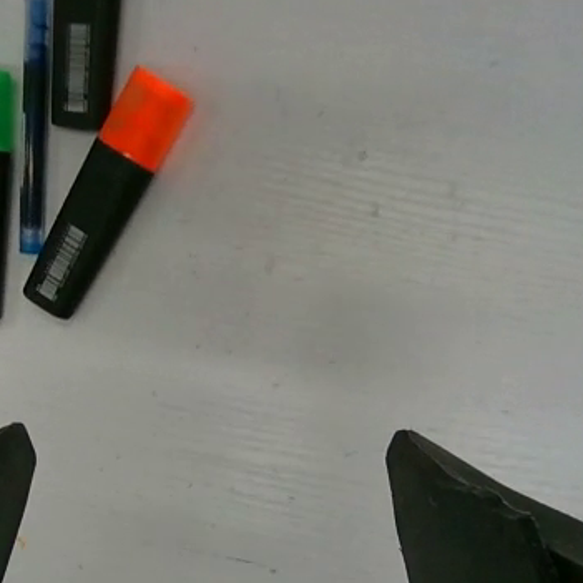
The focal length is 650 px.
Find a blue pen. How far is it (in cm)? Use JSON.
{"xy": [39, 122], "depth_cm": 26.8}
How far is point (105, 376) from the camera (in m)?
0.29
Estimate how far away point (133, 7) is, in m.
0.26
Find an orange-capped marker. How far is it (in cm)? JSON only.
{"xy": [148, 115], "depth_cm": 25.1}
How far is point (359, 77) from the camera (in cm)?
25.1
